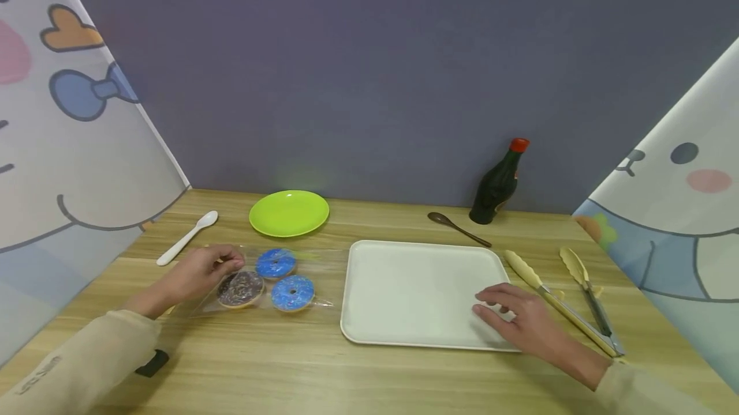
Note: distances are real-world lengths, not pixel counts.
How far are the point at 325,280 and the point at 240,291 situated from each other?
0.138m

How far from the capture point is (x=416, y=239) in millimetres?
564

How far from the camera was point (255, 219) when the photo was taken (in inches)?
22.11

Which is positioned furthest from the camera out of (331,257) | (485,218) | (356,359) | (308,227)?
(485,218)

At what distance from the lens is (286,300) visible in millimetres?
407

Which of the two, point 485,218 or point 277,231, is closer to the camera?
point 277,231

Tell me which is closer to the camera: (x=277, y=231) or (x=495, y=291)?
(x=495, y=291)

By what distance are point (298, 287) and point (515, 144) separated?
499mm

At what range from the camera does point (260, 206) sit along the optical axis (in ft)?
1.885

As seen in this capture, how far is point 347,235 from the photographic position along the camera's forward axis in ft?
1.833

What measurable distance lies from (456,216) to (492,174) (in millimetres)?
142

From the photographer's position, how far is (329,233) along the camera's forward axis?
561 millimetres

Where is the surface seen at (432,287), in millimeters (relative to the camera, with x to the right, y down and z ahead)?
(109, 160, 468)

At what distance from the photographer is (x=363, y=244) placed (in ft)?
1.739

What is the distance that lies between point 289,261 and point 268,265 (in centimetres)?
3.6

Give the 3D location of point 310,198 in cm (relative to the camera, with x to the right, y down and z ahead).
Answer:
(-14.0, -2.3, 59.0)

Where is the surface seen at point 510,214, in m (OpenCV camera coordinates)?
(0.357, 0.021, 0.674)

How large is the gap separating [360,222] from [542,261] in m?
0.396

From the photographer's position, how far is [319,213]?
0.578 meters

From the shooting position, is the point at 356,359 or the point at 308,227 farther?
the point at 308,227

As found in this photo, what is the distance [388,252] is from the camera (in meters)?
0.517

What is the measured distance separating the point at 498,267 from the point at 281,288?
0.401 meters

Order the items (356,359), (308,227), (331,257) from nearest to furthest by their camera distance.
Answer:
(356,359) → (331,257) → (308,227)
